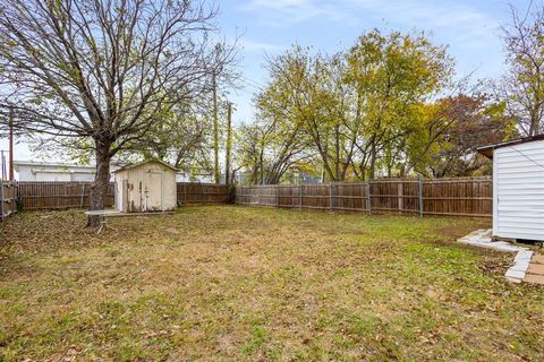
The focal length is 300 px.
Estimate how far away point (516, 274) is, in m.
4.10
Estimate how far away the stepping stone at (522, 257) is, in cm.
498.0
